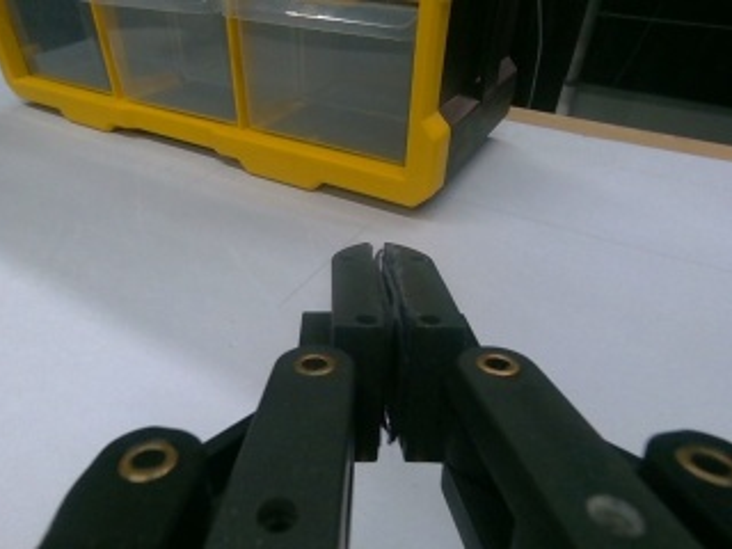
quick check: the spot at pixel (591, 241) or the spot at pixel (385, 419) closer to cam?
spot at pixel (385, 419)

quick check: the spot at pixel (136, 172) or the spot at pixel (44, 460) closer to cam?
spot at pixel (44, 460)

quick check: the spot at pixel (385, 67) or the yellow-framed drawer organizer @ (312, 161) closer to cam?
spot at pixel (385, 67)

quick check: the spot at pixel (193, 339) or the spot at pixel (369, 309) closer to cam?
spot at pixel (369, 309)

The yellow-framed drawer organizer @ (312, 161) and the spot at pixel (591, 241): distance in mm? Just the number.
159

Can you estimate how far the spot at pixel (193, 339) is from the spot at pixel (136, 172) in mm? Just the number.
174

